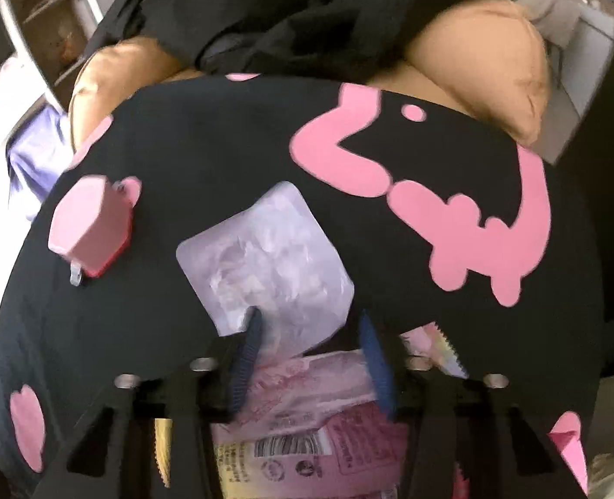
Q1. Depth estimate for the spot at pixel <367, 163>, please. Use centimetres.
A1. about 17.1 cm

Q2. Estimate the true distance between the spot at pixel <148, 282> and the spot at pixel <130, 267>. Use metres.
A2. about 0.021 m

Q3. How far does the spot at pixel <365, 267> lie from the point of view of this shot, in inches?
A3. about 5.5 in

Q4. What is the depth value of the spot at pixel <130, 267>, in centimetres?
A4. about 14.7 cm

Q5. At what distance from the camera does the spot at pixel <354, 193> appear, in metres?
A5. about 0.160 m

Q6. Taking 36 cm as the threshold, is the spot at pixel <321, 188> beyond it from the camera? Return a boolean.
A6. false

